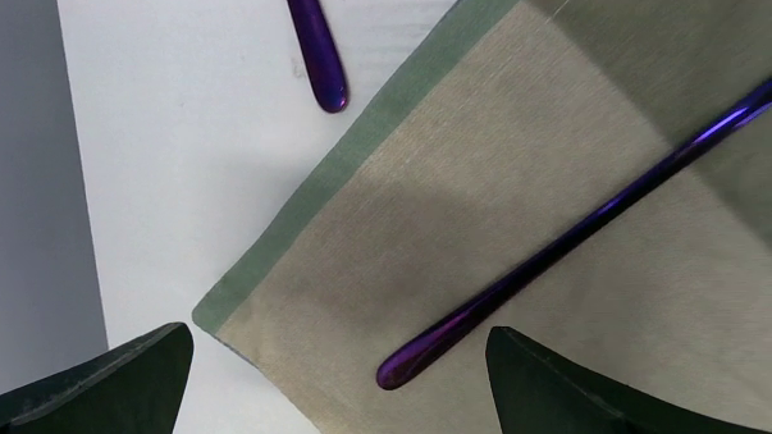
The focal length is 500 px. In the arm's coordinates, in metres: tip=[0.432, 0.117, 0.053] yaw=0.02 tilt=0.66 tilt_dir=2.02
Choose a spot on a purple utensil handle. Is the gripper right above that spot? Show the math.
Purple utensil handle: at (324, 65)
Where the gripper would land: (365, 306)
Error right in the image ≈ -0.012 m
Error up in the image ≈ 0.077 m
Image right, in the arm's axes = (cos(yaw), sin(yaw)) = (cos(0.02), sin(0.02)) = (1.000, 0.020)
Image up, in the arm's axes = (-sin(yaw), cos(yaw)) = (-0.020, 1.000)
Move = error right × image right + error up × image up = -0.012 × (1.000, 0.020) + 0.077 × (-0.020, 1.000) = (-0.014, 0.077) m
Goal = tip + move = (0.432, 0.117) + (-0.014, 0.077) = (0.418, 0.194) m
Length of the move = √((-0.014)² + 0.077²) = 0.078 m
Lined up (within 0.02 m)? 0.078 ≥ 0.02, so no
